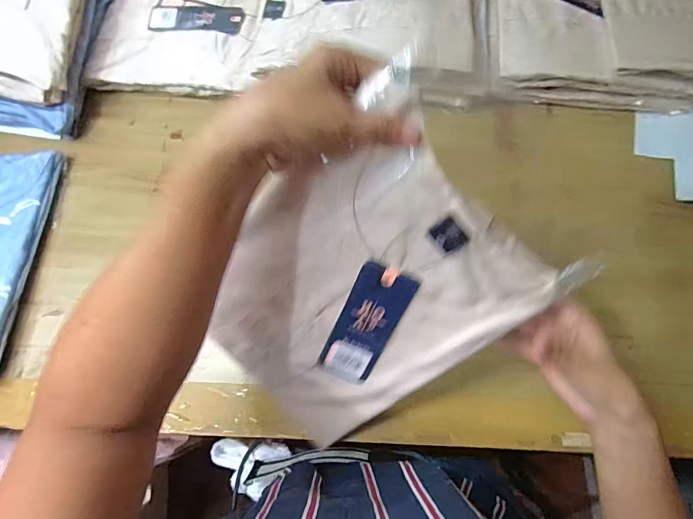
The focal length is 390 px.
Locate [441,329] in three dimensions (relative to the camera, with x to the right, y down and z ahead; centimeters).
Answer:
(7.9, 5.8, 31.5)

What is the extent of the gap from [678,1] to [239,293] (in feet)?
1.991

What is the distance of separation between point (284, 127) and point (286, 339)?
195mm

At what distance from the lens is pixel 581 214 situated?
44.3 cm

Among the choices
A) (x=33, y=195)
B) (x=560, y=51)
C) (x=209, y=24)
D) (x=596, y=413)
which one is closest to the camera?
(x=596, y=413)

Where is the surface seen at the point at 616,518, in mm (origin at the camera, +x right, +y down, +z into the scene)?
(200, 192, 272)

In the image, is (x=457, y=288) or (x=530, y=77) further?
(x=530, y=77)

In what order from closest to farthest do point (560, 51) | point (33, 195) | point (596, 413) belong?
point (596, 413) → point (560, 51) → point (33, 195)

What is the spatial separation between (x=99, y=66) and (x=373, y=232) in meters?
0.480

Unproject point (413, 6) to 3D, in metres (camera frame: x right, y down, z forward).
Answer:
(0.082, -0.304, 0.465)

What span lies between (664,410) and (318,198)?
402mm

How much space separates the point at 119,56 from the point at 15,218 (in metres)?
0.242

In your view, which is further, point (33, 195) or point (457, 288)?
point (33, 195)

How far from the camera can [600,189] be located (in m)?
0.444

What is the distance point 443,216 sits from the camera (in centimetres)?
26.0

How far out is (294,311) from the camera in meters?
0.328

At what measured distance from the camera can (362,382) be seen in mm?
351

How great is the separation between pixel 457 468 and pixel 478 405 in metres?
0.097

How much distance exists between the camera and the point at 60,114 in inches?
20.00

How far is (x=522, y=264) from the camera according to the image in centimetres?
28.8

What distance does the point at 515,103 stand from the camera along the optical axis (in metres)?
0.500

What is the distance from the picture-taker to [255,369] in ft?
1.218

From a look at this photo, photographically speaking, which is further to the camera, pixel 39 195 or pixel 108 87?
pixel 108 87
